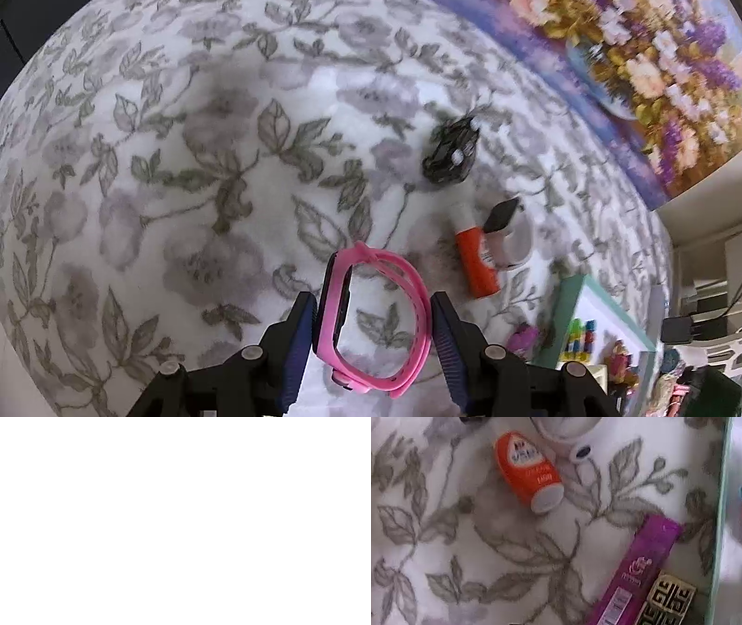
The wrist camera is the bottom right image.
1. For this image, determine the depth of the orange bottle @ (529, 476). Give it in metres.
around 0.169 m
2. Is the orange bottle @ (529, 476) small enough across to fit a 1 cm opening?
no
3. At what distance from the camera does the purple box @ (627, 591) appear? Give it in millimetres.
around 154 mm
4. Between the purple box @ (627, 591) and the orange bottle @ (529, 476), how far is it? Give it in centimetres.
around 7.9 cm
